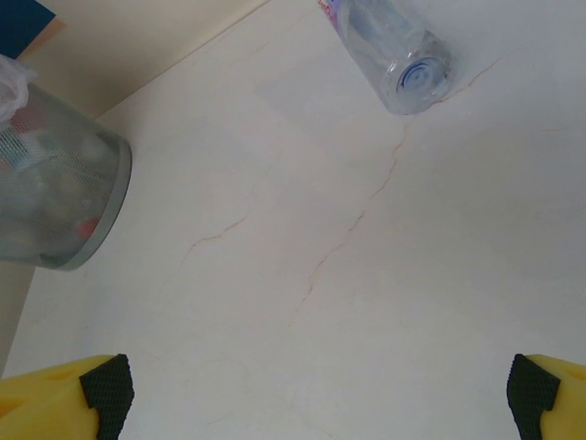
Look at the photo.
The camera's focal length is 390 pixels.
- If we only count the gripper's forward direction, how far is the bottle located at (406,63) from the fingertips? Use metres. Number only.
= 0.198
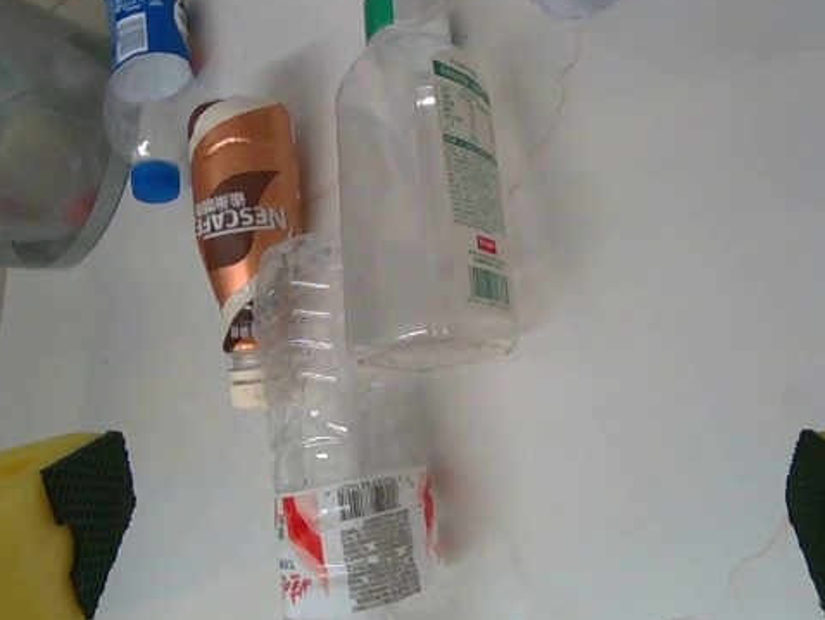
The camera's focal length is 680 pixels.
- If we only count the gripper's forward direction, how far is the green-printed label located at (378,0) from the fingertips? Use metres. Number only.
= 0.260
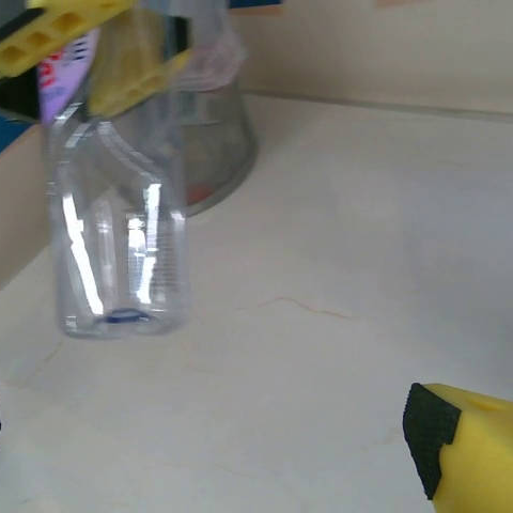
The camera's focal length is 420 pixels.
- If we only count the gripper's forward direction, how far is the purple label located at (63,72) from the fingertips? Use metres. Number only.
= 0.111
